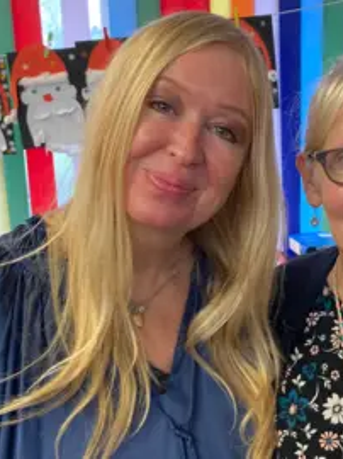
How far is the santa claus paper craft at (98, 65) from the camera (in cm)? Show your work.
Edges: (114, 38), (82, 97)
Physical size ≈ 23.0 cm
Apparent size = √((114 − 82)² + (97 − 38)²) = 67 px
Focal length ≈ 660 px
Distance from the camera = focal length × physical size ÷ apparent size = 660 × 23.0 ÷ 67 = 226.6 cm
